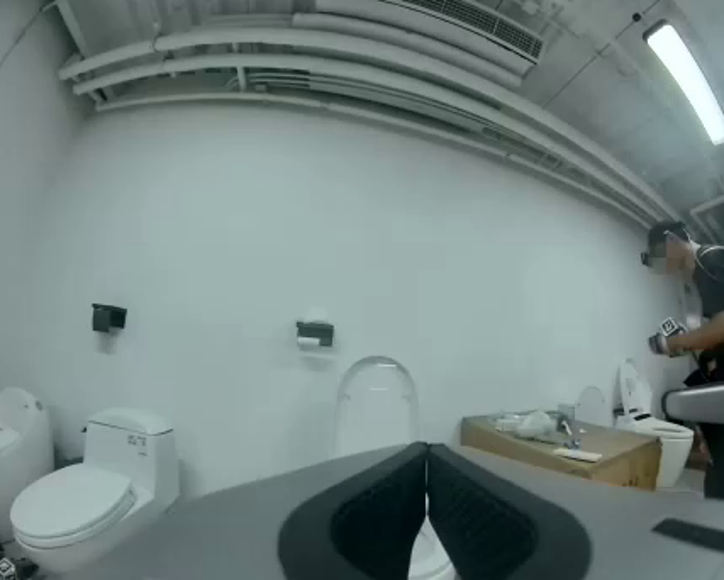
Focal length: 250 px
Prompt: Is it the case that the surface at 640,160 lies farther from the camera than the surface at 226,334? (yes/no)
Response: yes

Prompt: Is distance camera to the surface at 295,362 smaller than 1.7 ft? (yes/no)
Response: no

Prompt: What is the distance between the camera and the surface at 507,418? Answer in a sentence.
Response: The range from the camera to the surface at 507,418 is 3.4 ft.

